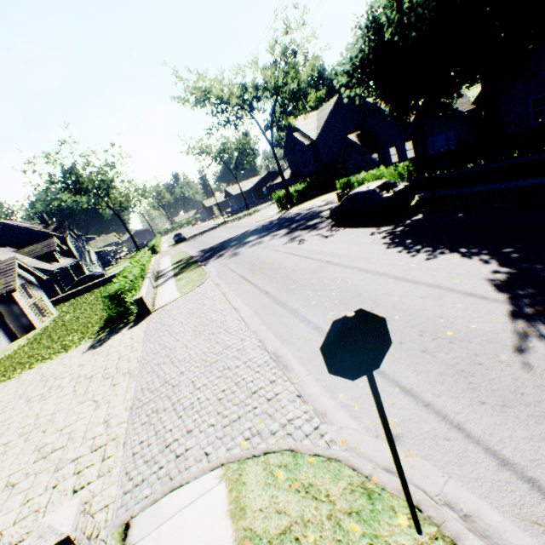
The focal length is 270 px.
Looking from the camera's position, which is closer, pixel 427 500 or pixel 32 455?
pixel 427 500

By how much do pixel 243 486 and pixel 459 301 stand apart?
5.03 meters

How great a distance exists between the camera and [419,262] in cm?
764

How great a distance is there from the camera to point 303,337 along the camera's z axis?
625cm

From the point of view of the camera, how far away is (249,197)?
242ft

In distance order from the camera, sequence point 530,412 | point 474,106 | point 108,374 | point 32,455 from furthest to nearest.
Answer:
point 474,106 > point 108,374 > point 32,455 > point 530,412

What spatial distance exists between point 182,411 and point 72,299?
2924 centimetres

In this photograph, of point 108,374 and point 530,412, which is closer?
point 530,412

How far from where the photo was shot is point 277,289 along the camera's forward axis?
966 centimetres

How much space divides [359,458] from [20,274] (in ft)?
89.5

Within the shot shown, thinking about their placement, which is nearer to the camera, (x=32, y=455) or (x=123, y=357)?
(x=32, y=455)

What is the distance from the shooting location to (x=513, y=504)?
251 cm

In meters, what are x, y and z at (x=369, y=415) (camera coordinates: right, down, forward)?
(1.36, 2.02, 3.83)

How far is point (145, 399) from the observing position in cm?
627

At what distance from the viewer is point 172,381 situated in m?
6.51

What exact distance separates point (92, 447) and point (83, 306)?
19.6 metres

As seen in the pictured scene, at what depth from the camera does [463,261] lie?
681cm

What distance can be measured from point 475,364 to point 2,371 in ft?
60.4

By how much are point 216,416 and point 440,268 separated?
6241 millimetres

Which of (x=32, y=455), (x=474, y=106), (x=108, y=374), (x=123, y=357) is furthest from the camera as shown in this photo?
(x=474, y=106)

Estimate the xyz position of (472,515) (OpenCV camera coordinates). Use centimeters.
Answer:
(186, 226, 253)

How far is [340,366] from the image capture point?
6.37 ft

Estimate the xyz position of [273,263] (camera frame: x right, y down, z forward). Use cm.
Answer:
(6, -43, 1303)
